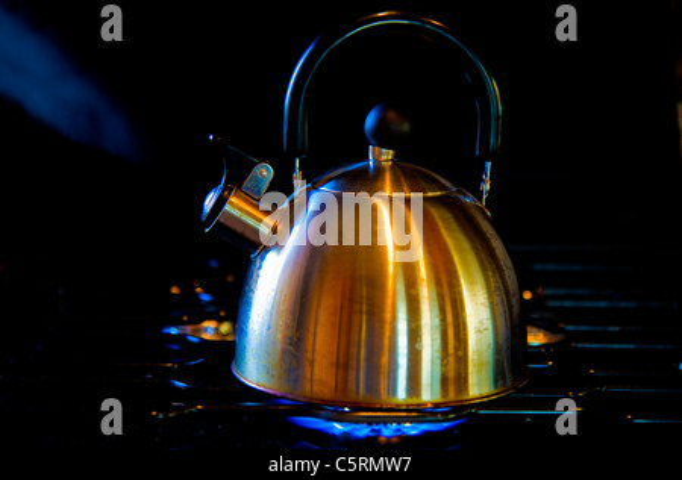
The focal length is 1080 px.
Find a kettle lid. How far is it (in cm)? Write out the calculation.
Position in the image: (384, 162)
Endpoints: (312, 182), (449, 182)
Size in pixels = 449 - 312 = 137 px
True size ≈ 9.4 cm
Distance from the camera = focal length × true size / size in pixels = 1080 × 9.4 / 137 = 74.1 cm
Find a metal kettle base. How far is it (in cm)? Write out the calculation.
Position in the image: (384, 409)
Endpoints: (235, 376), (523, 385)
Size in pixels = √((523 - 235)² + (385 - 376)²) = 288 px
True size ≈ 18.5 cm
Distance from the camera = focal length × true size / size in pixels = 1080 × 18.5 / 288 = 69.4 cm
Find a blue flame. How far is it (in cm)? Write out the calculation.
Position in the image: (372, 427)
Endpoints: (288, 420), (463, 421)
Size in pixels = √((463 - 288)² + (421 - 420)²) = 175 px
True size ≈ 11.7 cm
Distance from the camera = focal length × true size / size in pixels = 1080 × 11.7 / 175 = 72.2 cm
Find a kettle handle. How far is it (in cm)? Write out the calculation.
Position in the image: (397, 26)
Endpoints: (291, 76), (499, 93)
Size in pixels = √((499 - 291)² + (93 - 76)²) = 209 px
True size ≈ 14.1 cm
Distance from the camera = focal length × true size / size in pixels = 1080 × 14.1 / 209 = 72.9 cm
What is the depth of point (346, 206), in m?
0.722
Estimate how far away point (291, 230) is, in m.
0.733
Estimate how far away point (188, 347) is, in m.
0.898
